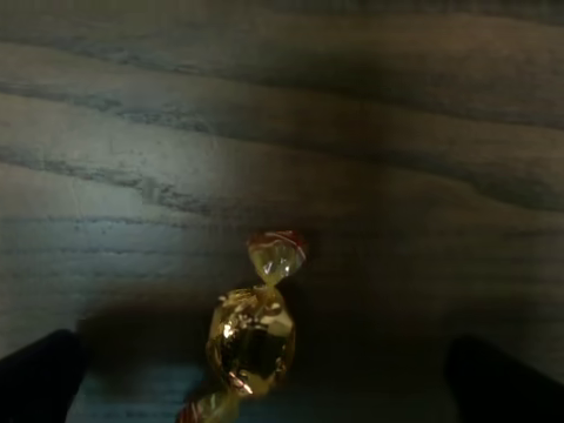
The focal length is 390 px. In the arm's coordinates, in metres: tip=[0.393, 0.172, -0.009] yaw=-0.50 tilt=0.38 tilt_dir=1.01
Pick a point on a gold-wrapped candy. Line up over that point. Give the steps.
Gold-wrapped candy: at (252, 335)
Going straight down, the gripper lands at: (272, 333)
Gap right in the picture ≈ -0.005 m
Gap up in the picture ≈ 0.003 m
Picture right, in the arm's axes = (cos(yaw), sin(yaw)) = (cos(-0.50), sin(-0.50)) = (0.878, -0.479)
Picture up, in the arm's axes = (-sin(yaw), cos(yaw)) = (0.479, 0.878)
Move = gap right × picture right + gap up × picture up = -0.005 × (0.878, -0.479) + 0.003 × (0.479, 0.878) = (-0.003, 0.005) m
Target = tip + move = (0.393, 0.172) + (-0.003, 0.005) = (0.390, 0.177) m
Distance to move = √((-0.003)² + 0.005²) = 0.006 m
Lined up before moving (within 0.02 m)? 0.006 < 0.02, so yes
